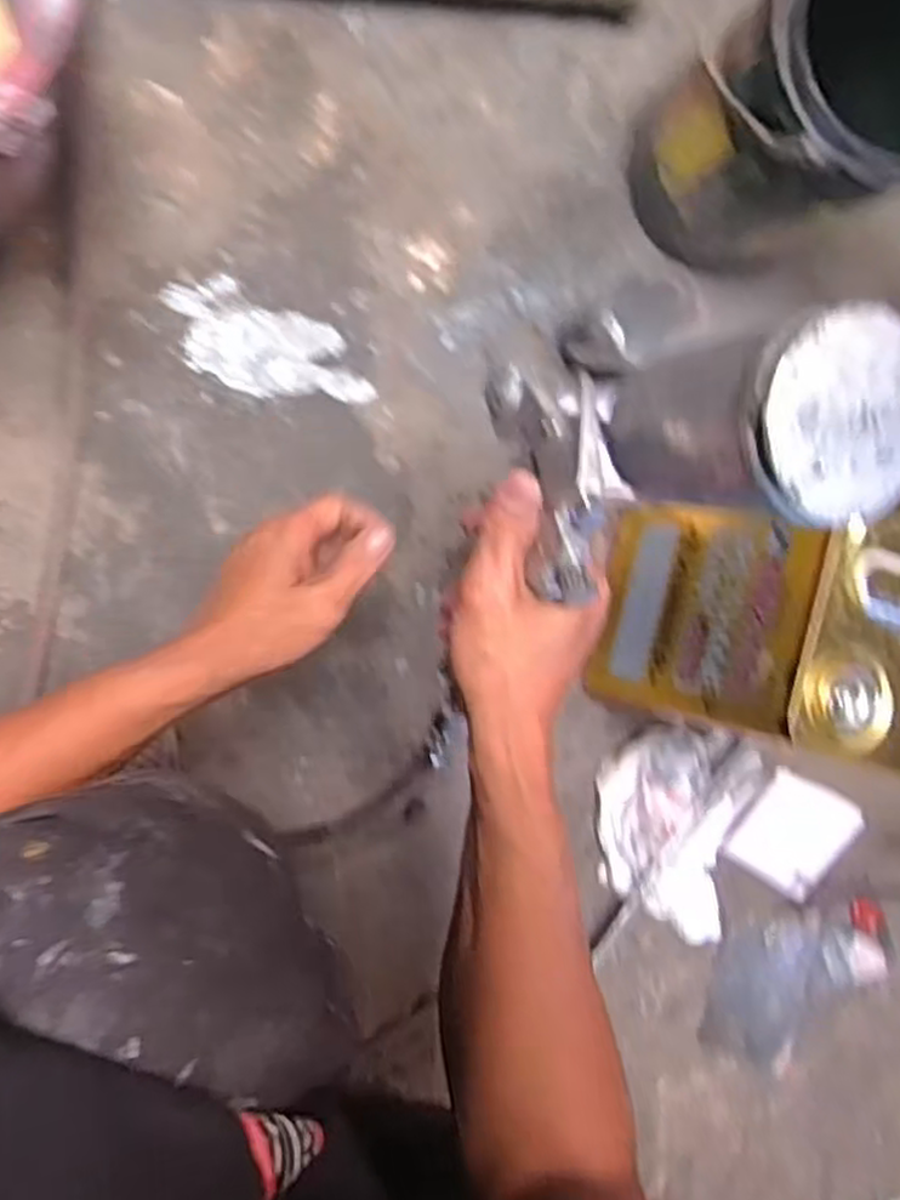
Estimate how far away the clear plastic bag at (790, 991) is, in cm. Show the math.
Endpoints: (706, 1045), (871, 899)
Real size ≈ 20.2 cm
Size in the image = √((871 − 706)² + (1045 − 899)²) = 220 px
Focal length ≈ 850 px
Depth = focal length × real size / size in the image = 850 × 20.2 / 220 = 78.0 cm
